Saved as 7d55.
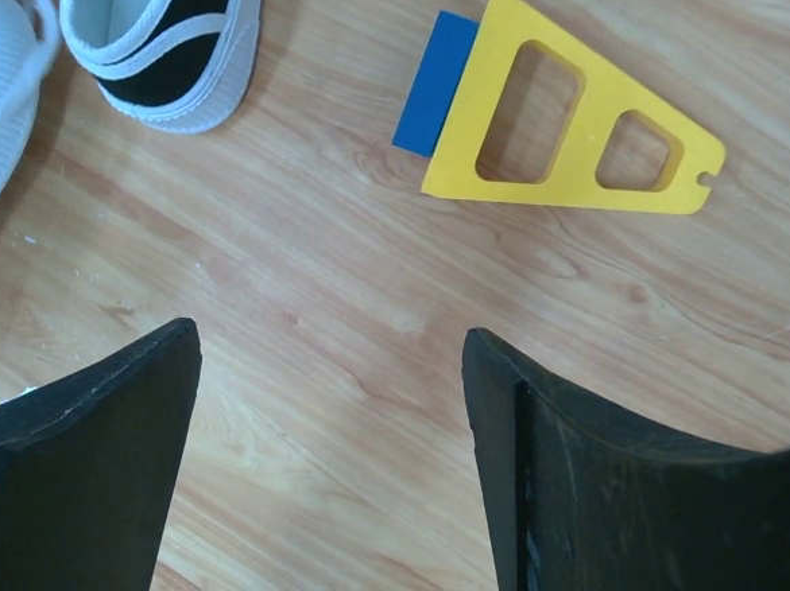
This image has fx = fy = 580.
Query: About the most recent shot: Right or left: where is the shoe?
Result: left
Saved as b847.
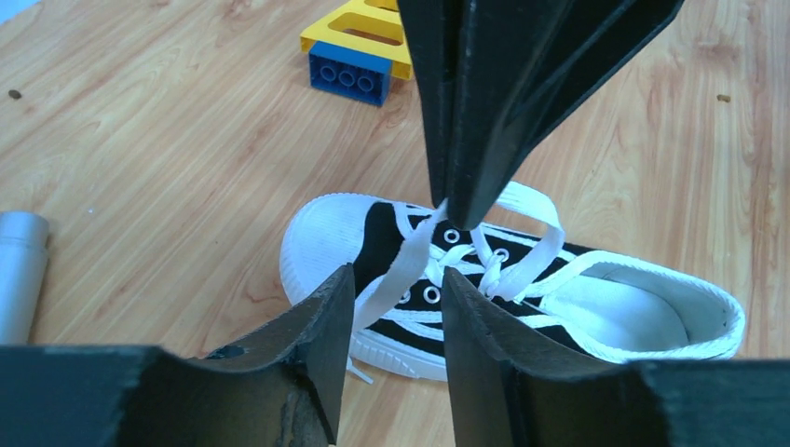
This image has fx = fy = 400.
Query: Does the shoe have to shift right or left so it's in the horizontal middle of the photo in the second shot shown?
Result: left
